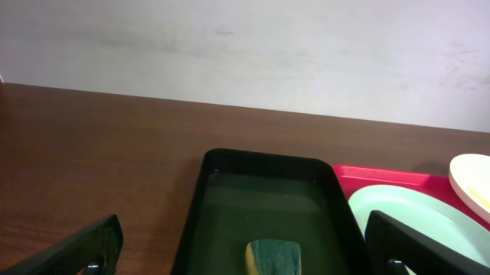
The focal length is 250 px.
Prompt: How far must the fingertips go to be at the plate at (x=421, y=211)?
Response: 0.368 meters

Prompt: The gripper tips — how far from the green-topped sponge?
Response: 0.169 meters

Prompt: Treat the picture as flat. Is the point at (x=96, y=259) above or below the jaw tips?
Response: below

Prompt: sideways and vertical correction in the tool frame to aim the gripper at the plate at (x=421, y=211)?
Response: right: 0.252 meters, down: 0.178 meters

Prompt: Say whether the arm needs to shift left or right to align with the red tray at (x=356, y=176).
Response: right

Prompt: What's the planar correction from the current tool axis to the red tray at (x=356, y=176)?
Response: right: 0.184 meters, down: 0.168 meters

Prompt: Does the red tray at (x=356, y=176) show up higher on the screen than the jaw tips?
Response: yes

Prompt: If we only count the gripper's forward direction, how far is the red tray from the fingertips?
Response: 0.273 meters

